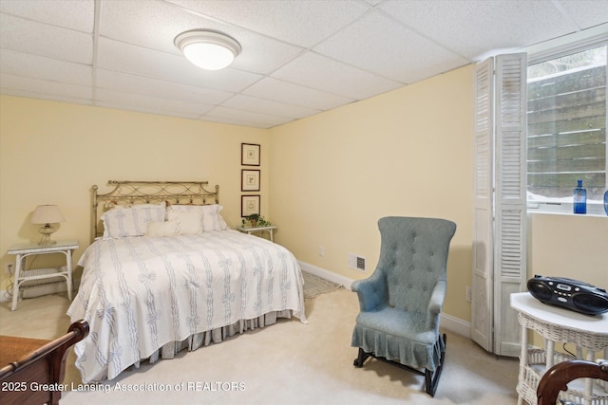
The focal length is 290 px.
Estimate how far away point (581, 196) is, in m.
1.999
